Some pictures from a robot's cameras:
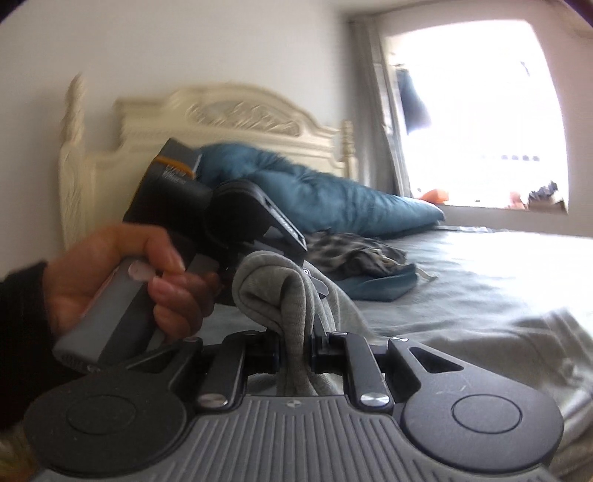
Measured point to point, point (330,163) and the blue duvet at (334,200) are 89.7 cm apart.
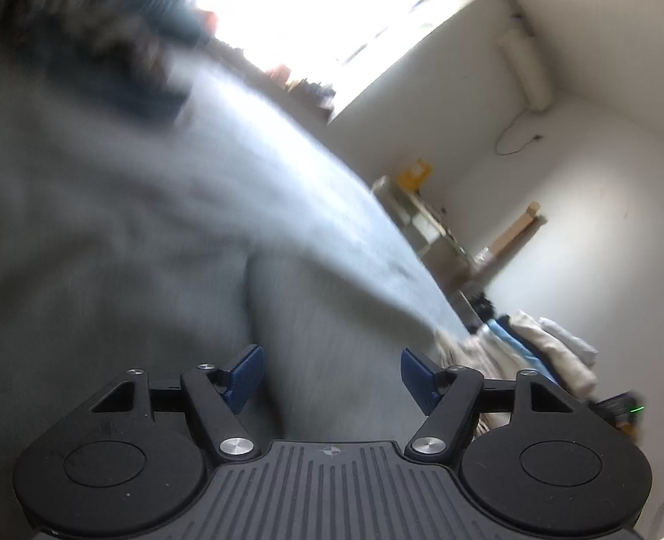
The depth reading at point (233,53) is 168.9 cm.
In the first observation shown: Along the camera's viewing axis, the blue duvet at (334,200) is 94.8 cm out.
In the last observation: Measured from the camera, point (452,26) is 185.0 cm away.
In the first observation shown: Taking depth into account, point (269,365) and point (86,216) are 99.6 cm apart.
